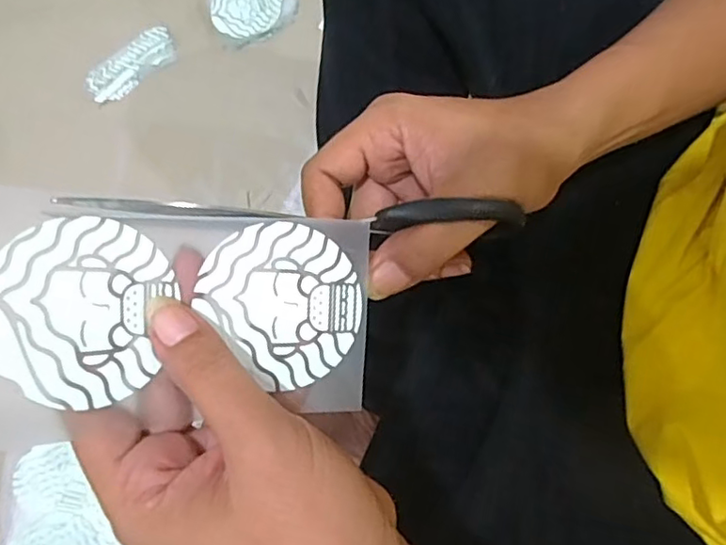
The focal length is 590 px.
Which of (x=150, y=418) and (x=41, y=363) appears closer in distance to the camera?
(x=41, y=363)

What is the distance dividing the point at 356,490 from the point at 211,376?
0.066m

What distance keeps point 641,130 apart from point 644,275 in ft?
0.328

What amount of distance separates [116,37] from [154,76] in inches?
2.74

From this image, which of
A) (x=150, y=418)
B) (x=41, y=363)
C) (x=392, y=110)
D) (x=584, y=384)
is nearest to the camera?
(x=41, y=363)

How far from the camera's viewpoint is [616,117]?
12.28 inches

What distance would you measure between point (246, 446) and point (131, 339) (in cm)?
6.1

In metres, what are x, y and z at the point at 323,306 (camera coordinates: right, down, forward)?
(-0.017, 0.014, 0.244)

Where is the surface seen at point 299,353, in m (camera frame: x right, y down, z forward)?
(-0.027, 0.033, 0.244)

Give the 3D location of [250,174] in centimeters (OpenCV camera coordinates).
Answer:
(-12.2, -10.5, 62.6)

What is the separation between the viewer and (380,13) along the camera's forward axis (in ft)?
1.376

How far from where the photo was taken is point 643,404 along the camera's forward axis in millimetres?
369

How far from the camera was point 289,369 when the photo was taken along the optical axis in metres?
0.244

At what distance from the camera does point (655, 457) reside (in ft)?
1.173

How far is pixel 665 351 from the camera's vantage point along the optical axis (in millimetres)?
370

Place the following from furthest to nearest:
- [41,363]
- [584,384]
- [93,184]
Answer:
[93,184], [584,384], [41,363]

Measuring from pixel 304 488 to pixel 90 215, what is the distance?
0.410 feet

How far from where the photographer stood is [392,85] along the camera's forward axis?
43.9 centimetres

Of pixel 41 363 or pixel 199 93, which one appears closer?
pixel 41 363

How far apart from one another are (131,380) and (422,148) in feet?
0.534

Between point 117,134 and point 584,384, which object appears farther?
point 117,134

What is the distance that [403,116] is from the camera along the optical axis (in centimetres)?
28.0

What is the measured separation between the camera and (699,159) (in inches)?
16.16
